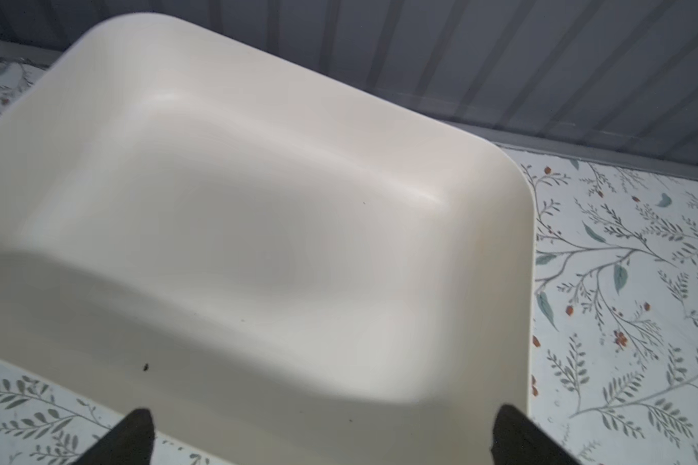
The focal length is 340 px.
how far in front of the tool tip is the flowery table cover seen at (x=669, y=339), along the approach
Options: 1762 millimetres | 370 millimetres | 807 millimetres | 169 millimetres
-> 169 millimetres
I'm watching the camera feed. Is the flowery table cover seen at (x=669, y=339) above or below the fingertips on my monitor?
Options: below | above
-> above
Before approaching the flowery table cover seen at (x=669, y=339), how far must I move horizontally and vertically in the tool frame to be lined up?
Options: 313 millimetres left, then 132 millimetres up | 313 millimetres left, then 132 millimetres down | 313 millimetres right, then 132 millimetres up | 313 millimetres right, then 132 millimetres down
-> 313 millimetres right, then 132 millimetres down
